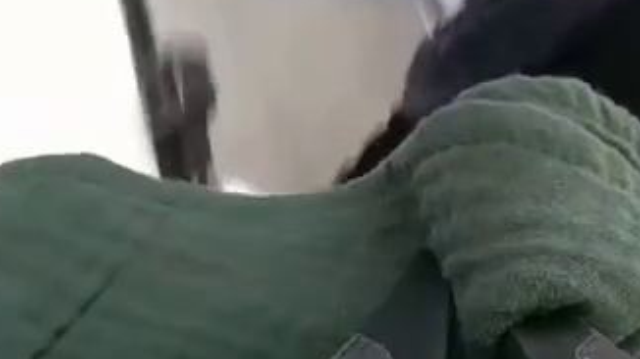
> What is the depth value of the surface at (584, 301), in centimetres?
It's roughly 8.0cm from the lens.
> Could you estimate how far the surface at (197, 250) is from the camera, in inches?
I'd estimate 4.9in.
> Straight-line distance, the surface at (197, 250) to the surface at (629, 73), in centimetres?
That's roughly 54.9cm.
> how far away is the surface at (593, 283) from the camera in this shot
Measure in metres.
It's 0.080m away.
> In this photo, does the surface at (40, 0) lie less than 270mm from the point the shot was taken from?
No.
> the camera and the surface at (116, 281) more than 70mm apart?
Yes.
